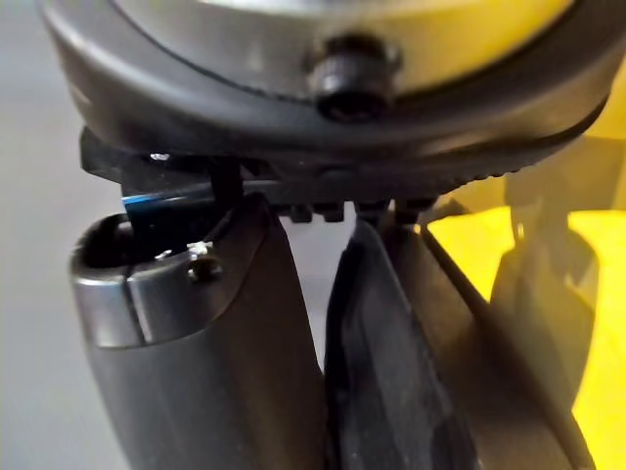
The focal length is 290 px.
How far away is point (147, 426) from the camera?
57 millimetres

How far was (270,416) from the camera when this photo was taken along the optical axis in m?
0.063

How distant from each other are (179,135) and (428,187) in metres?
0.067

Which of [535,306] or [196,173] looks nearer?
[196,173]

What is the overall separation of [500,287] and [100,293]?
0.129 m

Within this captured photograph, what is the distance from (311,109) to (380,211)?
0.063 m

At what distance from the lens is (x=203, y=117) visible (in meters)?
0.057

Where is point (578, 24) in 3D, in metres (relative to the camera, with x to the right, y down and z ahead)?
(0.047, -0.039, 0.052)

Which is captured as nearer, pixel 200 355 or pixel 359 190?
pixel 200 355

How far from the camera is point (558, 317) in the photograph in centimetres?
9.9

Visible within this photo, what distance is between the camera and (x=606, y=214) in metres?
0.095

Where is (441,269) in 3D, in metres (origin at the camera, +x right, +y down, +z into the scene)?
(0.046, 0.012, 0.112)

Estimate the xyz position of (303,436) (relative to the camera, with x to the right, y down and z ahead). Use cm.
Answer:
(-0.4, 4.8, 7.2)

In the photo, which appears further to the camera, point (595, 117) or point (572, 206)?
point (572, 206)

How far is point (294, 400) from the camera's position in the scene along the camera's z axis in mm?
72

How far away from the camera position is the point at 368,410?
0.077 m

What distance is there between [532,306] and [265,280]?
0.323 ft

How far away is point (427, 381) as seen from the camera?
0.065 m

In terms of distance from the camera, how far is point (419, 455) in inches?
2.57

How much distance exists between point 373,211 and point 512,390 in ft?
0.229

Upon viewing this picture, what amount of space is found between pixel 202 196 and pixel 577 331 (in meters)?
0.120
